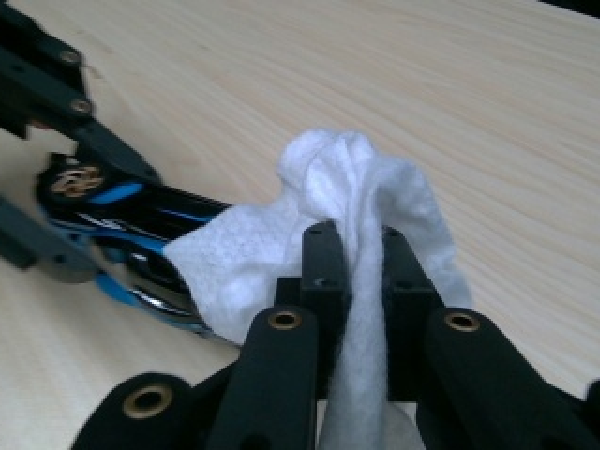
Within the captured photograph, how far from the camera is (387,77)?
298 mm

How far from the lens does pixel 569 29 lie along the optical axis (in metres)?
0.330

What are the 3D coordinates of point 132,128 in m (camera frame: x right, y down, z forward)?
(-0.112, -0.065, 0.274)

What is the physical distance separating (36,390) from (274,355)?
0.161 m

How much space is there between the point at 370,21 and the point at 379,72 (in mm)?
78

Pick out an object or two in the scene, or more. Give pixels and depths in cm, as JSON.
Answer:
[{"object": "white wipe", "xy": [353, 177], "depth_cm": 10.0}]

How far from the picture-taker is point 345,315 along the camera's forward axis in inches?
3.08

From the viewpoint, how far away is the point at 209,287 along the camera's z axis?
0.333 feet

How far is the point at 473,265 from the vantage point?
19.7 cm

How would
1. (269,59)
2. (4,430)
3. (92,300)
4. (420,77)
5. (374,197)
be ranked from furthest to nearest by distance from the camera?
(269,59)
(420,77)
(92,300)
(4,430)
(374,197)

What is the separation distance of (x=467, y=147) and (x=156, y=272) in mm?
195

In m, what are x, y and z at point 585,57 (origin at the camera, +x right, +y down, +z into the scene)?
(0.219, -0.128, 0.304)

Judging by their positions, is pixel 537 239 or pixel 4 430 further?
pixel 537 239

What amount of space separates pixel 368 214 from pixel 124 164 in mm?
110

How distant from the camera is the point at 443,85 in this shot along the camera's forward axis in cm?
28.8

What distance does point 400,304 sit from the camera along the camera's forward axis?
2.86 inches

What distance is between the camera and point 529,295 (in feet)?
0.610

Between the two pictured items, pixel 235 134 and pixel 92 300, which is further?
pixel 235 134
